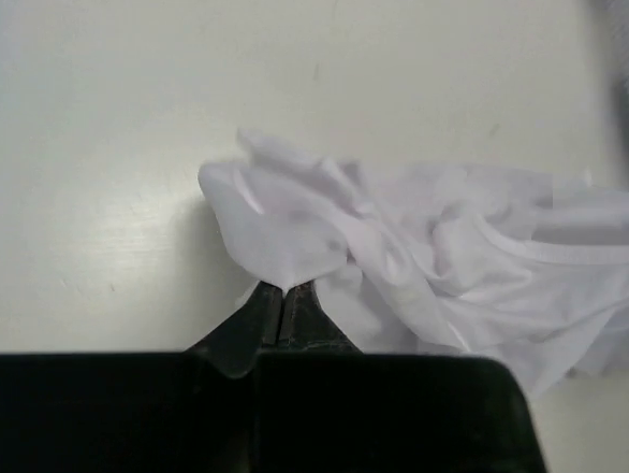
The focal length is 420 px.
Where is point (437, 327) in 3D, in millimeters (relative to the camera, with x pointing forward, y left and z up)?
(326, -95, -70)

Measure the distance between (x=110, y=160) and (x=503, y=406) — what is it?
0.353 m

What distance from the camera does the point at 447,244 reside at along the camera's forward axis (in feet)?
1.082

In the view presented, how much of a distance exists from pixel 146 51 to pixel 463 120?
32.7 cm

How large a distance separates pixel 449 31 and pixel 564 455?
0.467m

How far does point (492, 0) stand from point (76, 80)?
1.569 feet

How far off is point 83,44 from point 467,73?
39.1cm

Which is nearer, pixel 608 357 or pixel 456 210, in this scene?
pixel 456 210

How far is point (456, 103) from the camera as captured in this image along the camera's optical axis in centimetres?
46.5

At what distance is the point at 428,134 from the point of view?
443 millimetres

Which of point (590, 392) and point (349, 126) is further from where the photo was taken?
point (590, 392)

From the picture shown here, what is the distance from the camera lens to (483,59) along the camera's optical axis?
492 millimetres

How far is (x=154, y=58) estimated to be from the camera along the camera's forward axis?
0.357 m

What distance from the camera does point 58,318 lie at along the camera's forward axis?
0.973 ft

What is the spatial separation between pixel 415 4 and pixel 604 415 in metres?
0.492

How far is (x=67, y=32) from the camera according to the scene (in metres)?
0.336

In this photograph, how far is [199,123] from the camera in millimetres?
360

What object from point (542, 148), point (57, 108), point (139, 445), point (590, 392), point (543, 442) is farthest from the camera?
point (542, 148)

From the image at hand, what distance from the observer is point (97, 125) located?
331mm

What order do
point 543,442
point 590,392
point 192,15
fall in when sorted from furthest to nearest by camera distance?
point 590,392 → point 543,442 → point 192,15

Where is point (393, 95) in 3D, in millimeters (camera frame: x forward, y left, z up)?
(437, -82, 146)

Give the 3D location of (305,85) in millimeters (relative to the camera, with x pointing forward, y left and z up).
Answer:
(403, 9, 145)

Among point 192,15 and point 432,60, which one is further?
point 432,60
